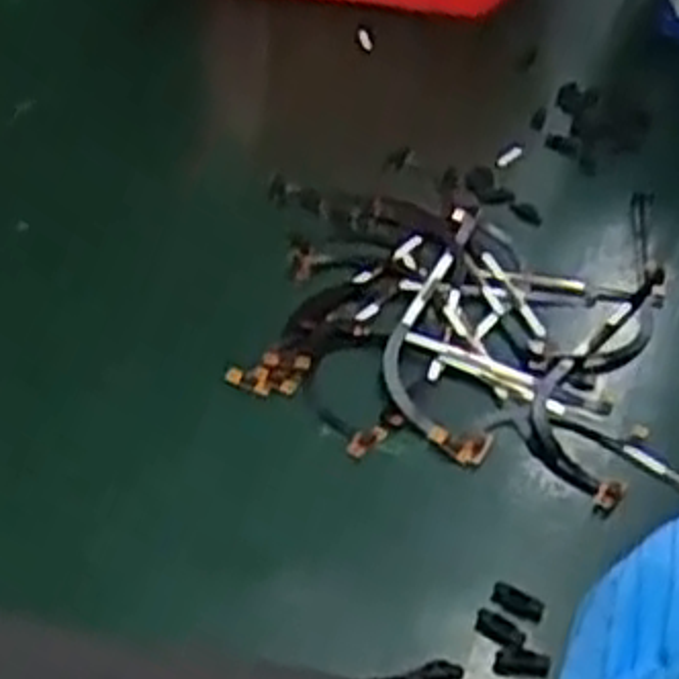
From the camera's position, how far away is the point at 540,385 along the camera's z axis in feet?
1.03

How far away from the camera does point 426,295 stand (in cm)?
33.3

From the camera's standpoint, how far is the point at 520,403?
0.31 metres

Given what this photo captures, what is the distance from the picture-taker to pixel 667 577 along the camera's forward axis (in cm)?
20.6

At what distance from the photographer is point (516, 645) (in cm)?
26.0

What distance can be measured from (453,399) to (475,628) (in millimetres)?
64

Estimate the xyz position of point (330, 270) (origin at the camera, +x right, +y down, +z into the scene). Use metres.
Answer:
(-0.002, -0.018, 0.340)

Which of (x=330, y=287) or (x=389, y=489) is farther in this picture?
(x=330, y=287)

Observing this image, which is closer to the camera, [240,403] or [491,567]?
[491,567]

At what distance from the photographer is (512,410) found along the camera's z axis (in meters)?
0.31

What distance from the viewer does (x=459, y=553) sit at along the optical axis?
280 mm

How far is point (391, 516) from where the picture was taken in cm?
28.4

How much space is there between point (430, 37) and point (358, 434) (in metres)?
0.18

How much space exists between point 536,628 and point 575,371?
7.7cm

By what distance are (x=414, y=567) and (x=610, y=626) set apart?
0.08 meters

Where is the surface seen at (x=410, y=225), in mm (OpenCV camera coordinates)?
(19, -31, 358)

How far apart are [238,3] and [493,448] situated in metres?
0.21

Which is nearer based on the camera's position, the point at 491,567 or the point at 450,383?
the point at 491,567

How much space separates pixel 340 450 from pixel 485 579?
0.04 metres

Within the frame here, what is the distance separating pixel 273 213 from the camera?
36.5 cm

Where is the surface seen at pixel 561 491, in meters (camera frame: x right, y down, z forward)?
(0.049, 0.033, 0.292)
